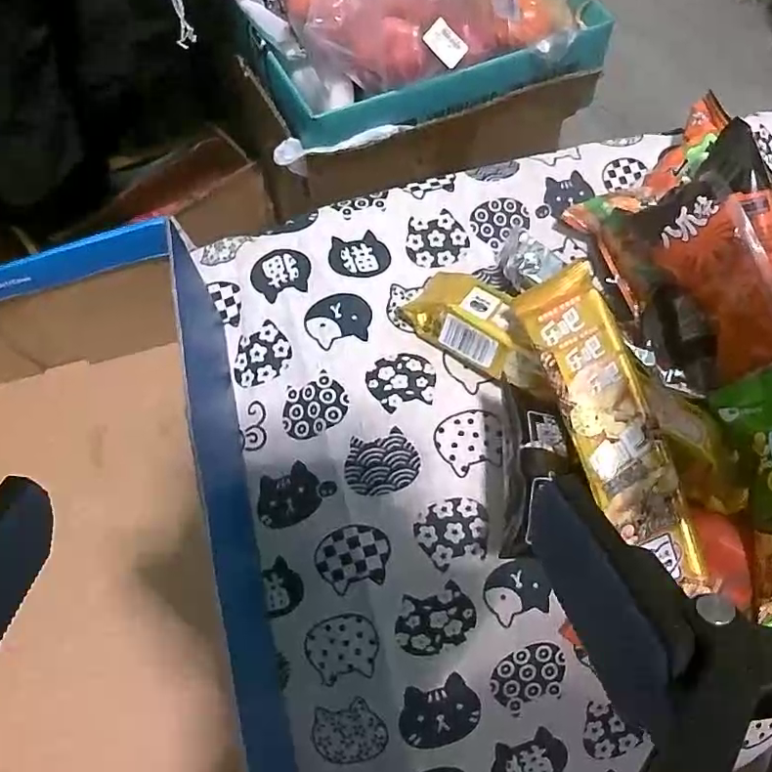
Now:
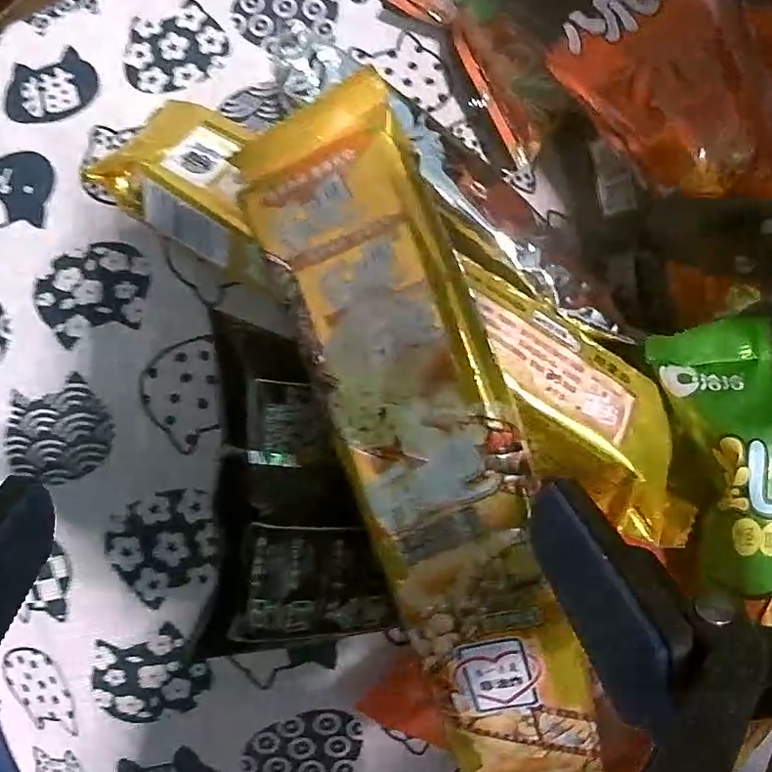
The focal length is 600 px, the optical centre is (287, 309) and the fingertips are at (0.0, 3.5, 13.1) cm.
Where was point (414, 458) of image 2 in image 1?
[612, 438]
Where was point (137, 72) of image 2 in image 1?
[414, 253]
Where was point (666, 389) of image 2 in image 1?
[723, 420]
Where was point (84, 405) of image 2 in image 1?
[401, 446]
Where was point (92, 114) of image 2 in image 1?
[389, 276]
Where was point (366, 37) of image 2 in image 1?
[546, 240]
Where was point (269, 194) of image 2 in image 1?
[539, 317]
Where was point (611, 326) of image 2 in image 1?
[692, 391]
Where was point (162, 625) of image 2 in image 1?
[447, 583]
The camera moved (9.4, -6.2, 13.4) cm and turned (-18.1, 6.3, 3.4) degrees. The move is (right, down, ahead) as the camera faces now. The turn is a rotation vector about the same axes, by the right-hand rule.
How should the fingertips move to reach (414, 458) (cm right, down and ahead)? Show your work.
Same point in image 1: (612, 438)
Lens distortion: too large to triangulate
Estimated depth ≈ 12.7 cm
Right of the camera ≈ 2.8 cm
Down from the camera ≈ 3.3 cm
From the fingertips = (right, down, depth) - fingertips = (2.8, 3.3, 12.7) - (0.0, 3.5, 13.1) = (2.8, -0.2, -0.4) cm
Is that point where the fingertips would close? maybe
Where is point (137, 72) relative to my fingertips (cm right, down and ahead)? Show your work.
Same point in image 1: (414, 253)
Lens distortion: too large to triangulate
Estimated depth ≈ 21.7 cm
Right of the camera ≈ -5.9 cm
Down from the camera ≈ -9.3 cm
From the fingertips = (right, down, depth) - fingertips = (-5.9, -9.3, 21.7) - (0.0, 3.5, 13.1) = (-5.9, -12.8, 8.6) cm
Is that point where the fingertips would close? no
